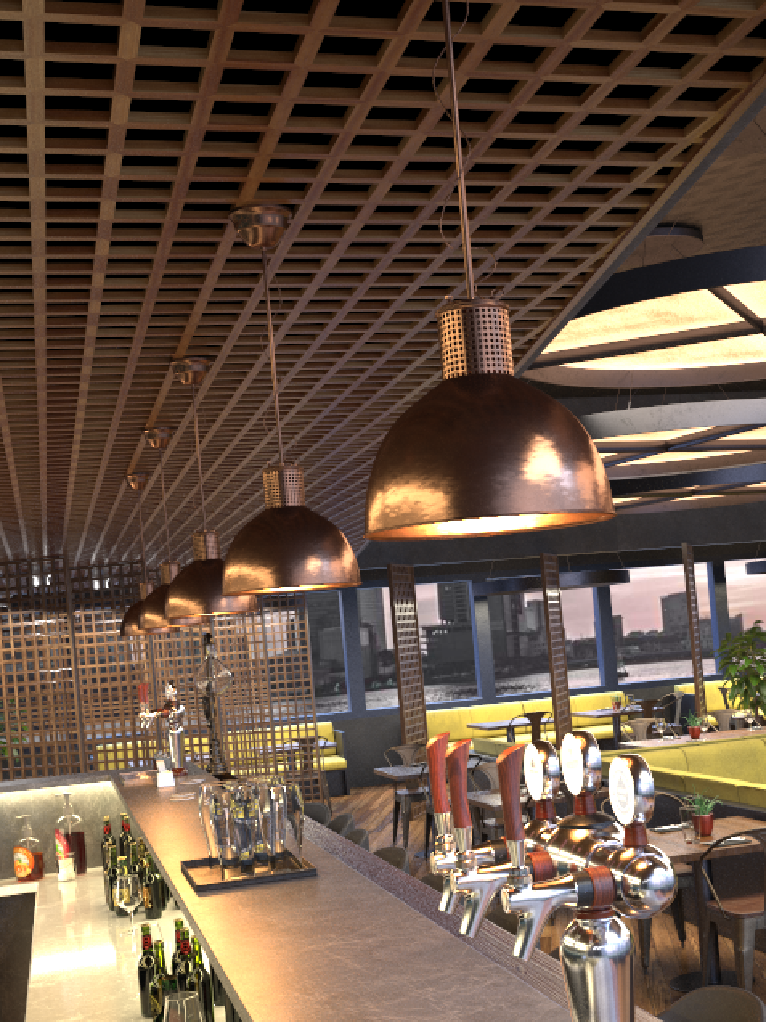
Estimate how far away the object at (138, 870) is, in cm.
572.0
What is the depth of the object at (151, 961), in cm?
420.9
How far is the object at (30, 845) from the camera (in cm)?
669.6
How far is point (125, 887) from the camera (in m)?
5.499
